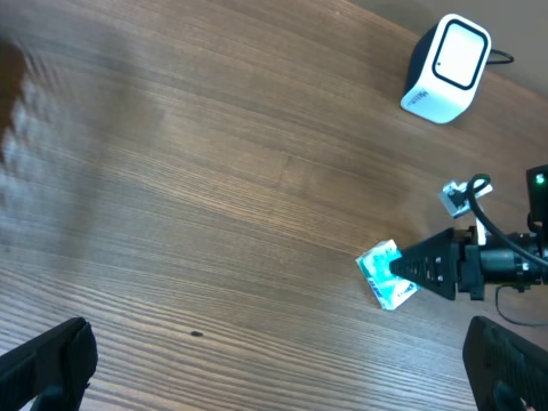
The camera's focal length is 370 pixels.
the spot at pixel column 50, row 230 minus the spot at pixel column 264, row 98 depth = -9.9 centimetres
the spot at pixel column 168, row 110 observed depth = 45.5 centimetres
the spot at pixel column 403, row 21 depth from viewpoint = 58.5 centimetres
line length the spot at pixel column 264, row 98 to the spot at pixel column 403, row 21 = 28.3 centimetres
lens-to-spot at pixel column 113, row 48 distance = 45.1 centimetres
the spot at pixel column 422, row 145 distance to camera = 55.0 centimetres
